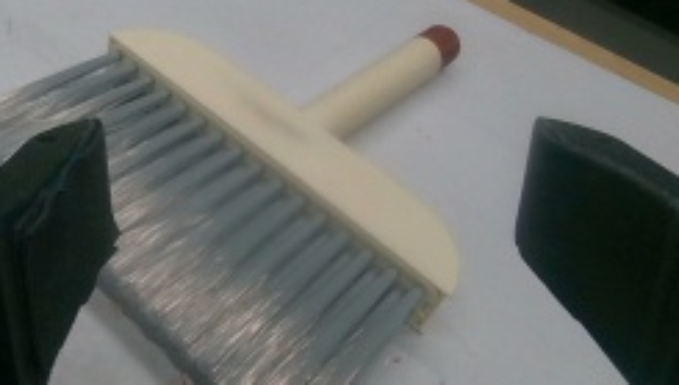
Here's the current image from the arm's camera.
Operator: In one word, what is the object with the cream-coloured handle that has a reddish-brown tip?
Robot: Brush
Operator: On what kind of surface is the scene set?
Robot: The scene is set on a flat, pale surface.
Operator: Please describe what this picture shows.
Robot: A wide brush with a cream-coloured head and grey bristles lies on a pale surface between two dark gripper fingers.
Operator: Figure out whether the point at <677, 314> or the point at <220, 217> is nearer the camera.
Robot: point at <677, 314>
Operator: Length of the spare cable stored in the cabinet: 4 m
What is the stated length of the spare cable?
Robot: 4 m
